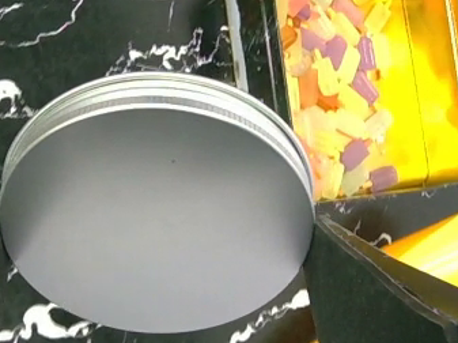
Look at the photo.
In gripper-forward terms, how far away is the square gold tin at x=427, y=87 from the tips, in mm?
230 millimeters.
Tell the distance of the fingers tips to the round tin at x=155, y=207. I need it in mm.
17 millimeters.
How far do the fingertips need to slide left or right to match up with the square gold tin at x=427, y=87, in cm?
Right 21.1 centimeters.
